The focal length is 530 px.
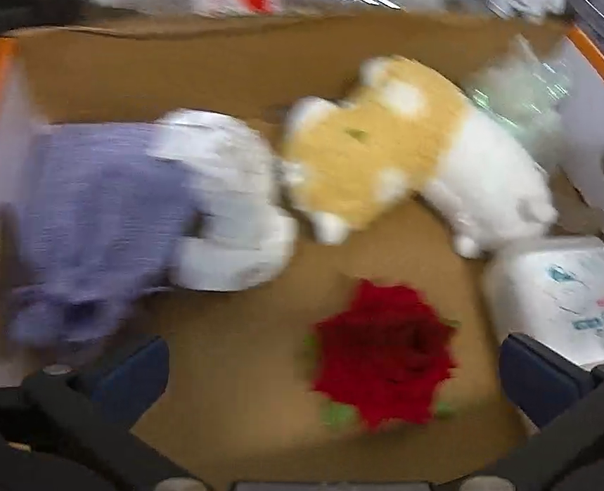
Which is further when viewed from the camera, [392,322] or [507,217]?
[507,217]

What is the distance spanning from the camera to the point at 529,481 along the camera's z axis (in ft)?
0.200

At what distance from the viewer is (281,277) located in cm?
23.6

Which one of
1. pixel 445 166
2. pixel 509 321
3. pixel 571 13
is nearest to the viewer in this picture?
pixel 509 321

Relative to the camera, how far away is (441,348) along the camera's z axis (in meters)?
0.204

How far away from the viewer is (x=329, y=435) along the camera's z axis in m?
0.202

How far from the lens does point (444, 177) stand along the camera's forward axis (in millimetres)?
241

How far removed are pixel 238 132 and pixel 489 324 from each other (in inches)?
5.74

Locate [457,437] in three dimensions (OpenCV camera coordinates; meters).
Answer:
(0.065, 0.082, 0.206)

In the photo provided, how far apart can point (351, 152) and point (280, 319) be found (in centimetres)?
7.8

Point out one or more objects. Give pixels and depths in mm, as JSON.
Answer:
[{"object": "wipes pack", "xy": [571, 294], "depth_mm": 201}, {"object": "yellow-white plush", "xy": [395, 153], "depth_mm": 229}]

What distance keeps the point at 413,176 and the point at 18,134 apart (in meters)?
0.184

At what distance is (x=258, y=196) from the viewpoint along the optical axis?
23.0cm

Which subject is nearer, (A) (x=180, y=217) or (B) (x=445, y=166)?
(A) (x=180, y=217)

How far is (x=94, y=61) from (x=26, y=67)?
0.118 ft

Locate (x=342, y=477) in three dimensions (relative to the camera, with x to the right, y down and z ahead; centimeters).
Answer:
(1.5, 9.2, 19.3)

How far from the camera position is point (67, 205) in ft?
0.635

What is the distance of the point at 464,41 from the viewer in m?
0.266
